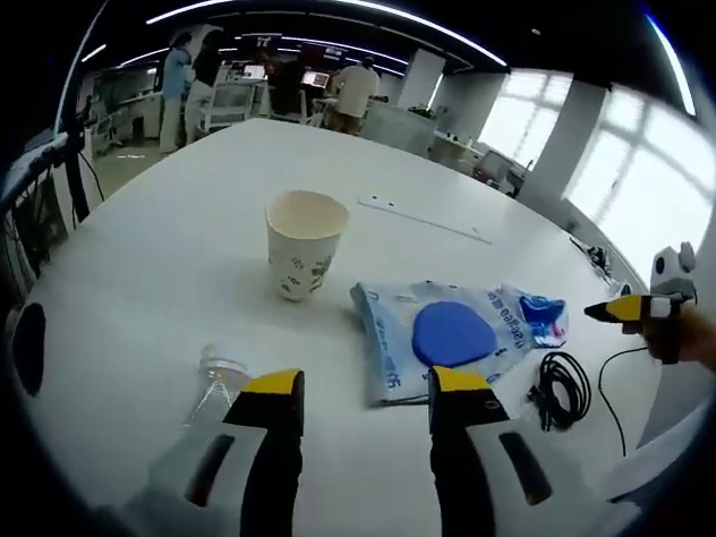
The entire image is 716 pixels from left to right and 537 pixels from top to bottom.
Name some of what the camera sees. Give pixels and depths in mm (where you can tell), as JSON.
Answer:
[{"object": "thin white strip", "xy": [425, 219], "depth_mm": 424}, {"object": "paper cup", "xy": [300, 244], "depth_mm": 157}, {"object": "clear plastic bottle", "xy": [216, 380]}, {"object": "clear wipes pack", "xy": [433, 337]}, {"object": "white desk", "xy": [144, 257]}, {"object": "coiled black cable", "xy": [556, 391]}]

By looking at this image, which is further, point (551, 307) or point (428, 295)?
point (551, 307)

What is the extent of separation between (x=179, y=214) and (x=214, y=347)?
8.13 inches

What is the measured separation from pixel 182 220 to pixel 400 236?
1.018 ft

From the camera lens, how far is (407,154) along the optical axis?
2.783 ft

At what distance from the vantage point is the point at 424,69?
4044 millimetres

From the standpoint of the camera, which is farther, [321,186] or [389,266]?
[321,186]

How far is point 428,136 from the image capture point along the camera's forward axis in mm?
1401

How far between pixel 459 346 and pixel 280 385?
18.0cm

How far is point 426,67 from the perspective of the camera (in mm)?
4001

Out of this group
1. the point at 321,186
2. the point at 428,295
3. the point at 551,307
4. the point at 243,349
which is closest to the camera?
the point at 243,349

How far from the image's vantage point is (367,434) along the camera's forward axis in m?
0.141

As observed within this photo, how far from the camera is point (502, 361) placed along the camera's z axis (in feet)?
0.676

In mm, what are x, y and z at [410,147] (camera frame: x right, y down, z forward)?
(358, -834, 1477)

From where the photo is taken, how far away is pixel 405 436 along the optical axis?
5.69 inches

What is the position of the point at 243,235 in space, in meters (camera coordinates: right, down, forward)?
(-0.136, -0.039, 0.258)

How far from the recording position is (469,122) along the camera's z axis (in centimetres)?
393.4

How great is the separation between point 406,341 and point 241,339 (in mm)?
140
